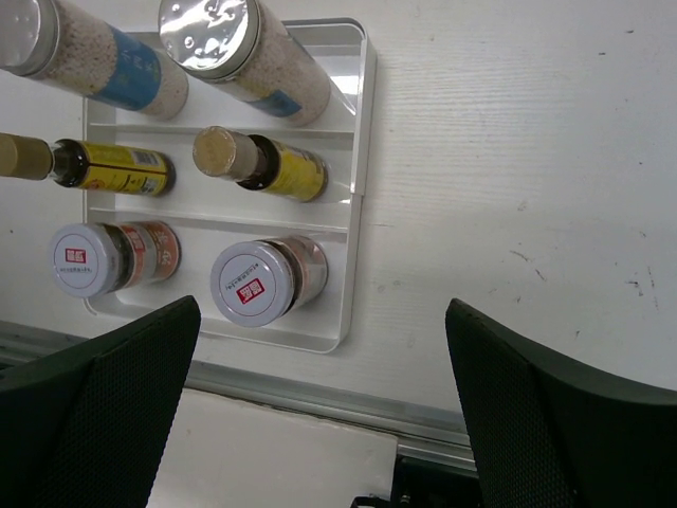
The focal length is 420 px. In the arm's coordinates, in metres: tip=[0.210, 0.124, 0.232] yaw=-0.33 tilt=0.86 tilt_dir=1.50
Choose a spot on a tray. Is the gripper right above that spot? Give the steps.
Tray: pixel (354, 138)
Where the gripper would land: (405, 264)
Gap right in the image ~ -0.034 m
Gap up in the image ~ 0.100 m
Image right, in the arm's axes = (cos(yaw), sin(yaw)) = (cos(-0.33), sin(-0.33)) = (0.946, -0.324)
Image up, in the arm's axes = (-sin(yaw), cos(yaw)) = (0.324, 0.946)
Move = gap right * image right + gap up * image up = -0.034 * (0.946, -0.324) + 0.100 * (0.324, 0.946) = (0.000, 0.106) m
Goal = tip + move = (0.210, 0.124) + (0.000, 0.106) = (0.210, 0.230) m
Length of the move = sqrt(0.000**2 + 0.106**2) = 0.106 m
Lined up (within 0.02 m)? 0.106 >= 0.02, so no
